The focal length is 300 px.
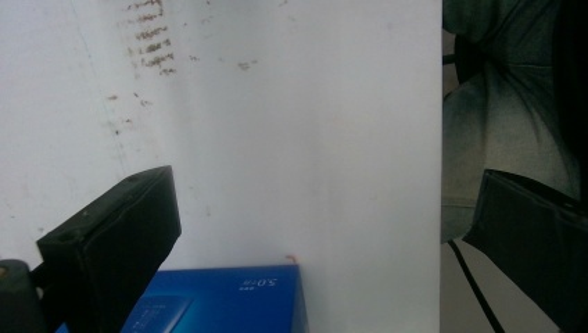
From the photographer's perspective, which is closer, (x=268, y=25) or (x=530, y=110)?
(x=268, y=25)

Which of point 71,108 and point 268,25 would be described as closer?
point 268,25

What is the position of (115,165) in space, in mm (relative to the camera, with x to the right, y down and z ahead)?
(-173, -1, 291)

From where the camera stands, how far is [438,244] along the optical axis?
28.8 cm

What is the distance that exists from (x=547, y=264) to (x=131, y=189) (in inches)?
3.91

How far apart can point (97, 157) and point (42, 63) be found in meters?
0.094

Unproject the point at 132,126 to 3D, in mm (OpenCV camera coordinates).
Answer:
(-151, -37, 279)

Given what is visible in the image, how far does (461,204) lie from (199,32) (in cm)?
35.3

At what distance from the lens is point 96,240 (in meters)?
0.058

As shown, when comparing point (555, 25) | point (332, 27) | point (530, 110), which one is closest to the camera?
point (332, 27)

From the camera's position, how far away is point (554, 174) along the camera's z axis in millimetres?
344

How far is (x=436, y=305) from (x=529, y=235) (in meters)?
0.282

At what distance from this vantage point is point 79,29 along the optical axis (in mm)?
258

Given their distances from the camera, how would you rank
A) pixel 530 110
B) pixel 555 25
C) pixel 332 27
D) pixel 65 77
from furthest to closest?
pixel 530 110 → pixel 555 25 → pixel 65 77 → pixel 332 27

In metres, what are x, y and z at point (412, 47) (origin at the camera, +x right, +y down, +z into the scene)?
(0.096, -0.096, 0.242)

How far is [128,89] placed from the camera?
269mm

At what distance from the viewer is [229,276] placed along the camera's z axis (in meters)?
0.294

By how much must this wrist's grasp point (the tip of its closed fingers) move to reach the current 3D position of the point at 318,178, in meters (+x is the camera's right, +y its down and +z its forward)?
(0.012, 0.003, 0.165)

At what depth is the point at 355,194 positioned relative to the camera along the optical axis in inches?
11.02

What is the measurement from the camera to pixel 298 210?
0.288 meters

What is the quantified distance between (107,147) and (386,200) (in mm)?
269

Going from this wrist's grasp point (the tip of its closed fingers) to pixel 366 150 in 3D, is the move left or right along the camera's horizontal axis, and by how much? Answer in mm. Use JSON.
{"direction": "right", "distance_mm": 55}

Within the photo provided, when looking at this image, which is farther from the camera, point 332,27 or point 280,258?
point 280,258

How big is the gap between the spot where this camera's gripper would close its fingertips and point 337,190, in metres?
0.170

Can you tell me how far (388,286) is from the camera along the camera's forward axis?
304 millimetres

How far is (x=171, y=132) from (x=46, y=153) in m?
0.132

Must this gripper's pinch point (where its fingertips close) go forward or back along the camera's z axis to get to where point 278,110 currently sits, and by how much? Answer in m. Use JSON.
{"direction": "forward", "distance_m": 0.151}
